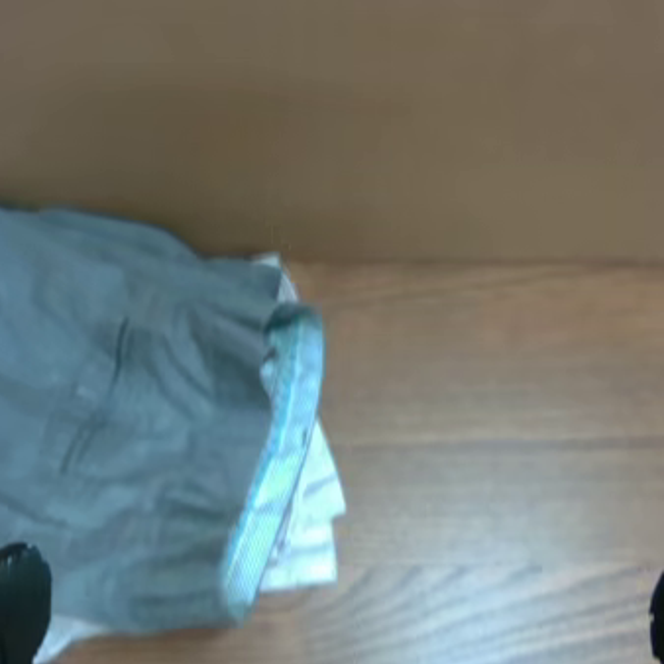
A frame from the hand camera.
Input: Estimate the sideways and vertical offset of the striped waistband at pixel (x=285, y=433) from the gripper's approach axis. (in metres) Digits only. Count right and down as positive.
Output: -0.044, 0.152
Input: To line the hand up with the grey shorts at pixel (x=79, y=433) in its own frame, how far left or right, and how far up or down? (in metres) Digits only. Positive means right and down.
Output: -0.168, 0.141
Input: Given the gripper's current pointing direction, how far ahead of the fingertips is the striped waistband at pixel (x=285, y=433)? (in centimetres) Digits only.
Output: 27.3
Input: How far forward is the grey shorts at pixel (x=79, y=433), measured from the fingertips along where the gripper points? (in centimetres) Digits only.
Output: 25.6
